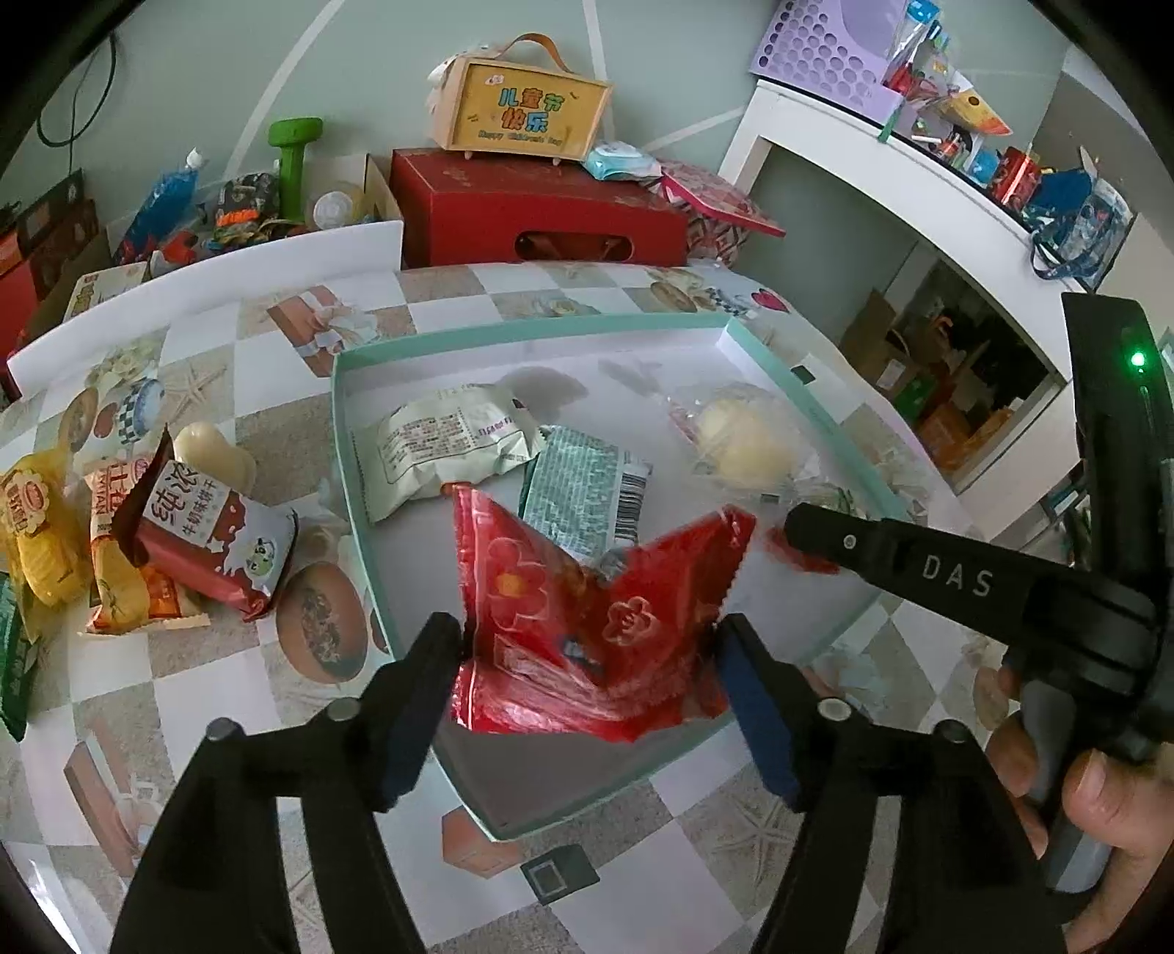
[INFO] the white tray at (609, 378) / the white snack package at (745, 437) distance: 3.9 inches.
